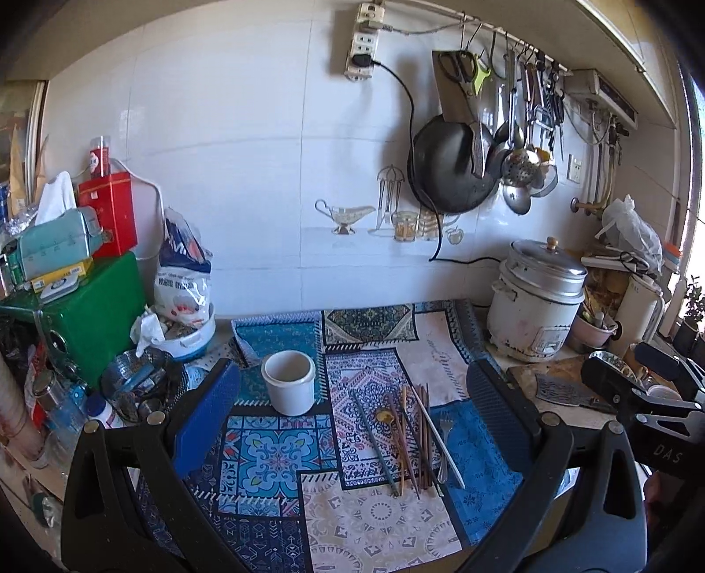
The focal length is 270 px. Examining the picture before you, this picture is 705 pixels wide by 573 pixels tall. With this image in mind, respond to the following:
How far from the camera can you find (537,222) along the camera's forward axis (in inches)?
26.51

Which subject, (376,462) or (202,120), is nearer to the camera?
(376,462)

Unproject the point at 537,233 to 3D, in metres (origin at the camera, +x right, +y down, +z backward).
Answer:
(0.571, -0.155, -0.690)

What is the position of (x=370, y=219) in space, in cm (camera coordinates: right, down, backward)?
(3.9, -14.6, -60.2)

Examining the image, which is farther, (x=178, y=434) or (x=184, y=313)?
(x=184, y=313)

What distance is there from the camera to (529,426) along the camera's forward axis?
2.54 inches

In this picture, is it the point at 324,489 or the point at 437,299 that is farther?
the point at 437,299

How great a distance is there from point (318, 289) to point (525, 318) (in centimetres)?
50.8

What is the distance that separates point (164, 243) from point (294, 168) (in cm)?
33.4

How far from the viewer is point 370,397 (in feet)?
1.644

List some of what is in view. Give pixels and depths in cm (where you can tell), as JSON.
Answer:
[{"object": "mat", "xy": [273, 454], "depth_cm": 36.5}, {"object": "white cup", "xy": [289, 382]}, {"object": "utensils", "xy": [422, 436], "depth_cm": 41.1}]

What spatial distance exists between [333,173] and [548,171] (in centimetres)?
54.3

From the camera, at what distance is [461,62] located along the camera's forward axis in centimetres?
38.5

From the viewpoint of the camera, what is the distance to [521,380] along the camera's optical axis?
20.02 inches

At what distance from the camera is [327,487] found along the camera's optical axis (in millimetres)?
320

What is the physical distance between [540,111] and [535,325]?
0.513 m

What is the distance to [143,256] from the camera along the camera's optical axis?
52.9 cm

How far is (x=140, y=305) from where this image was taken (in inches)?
19.66
